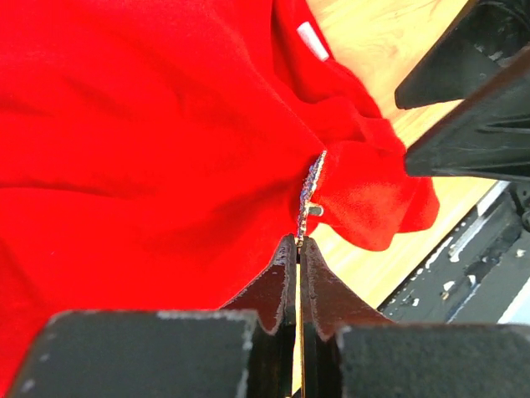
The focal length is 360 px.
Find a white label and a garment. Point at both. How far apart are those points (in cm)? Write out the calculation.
White label: at (307, 33), depth: about 24.8 cm
Garment: at (144, 113), depth: about 20.9 cm
Difference across the image: about 11.5 cm
Depth difference = 24.8 - 20.9 = 3.9 cm
Distance = sqrt(difference across the image^2 + depth difference^2) = sqrt(11.5^2 + 3.9^2) = 12.1 cm
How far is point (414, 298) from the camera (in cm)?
32.7
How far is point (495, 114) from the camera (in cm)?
13.8
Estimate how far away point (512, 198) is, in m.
0.391
